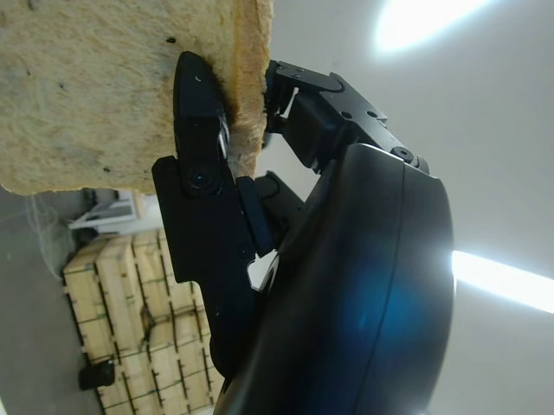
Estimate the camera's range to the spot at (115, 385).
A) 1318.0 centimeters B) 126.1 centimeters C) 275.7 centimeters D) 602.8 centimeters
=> C
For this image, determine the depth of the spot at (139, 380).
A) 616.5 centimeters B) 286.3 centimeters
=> B
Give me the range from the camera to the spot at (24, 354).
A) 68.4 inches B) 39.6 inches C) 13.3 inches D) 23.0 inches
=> A
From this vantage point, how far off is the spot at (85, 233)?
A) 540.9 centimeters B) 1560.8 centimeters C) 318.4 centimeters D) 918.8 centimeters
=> C
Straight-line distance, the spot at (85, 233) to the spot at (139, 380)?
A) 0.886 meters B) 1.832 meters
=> B
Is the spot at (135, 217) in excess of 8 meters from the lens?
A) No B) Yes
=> A
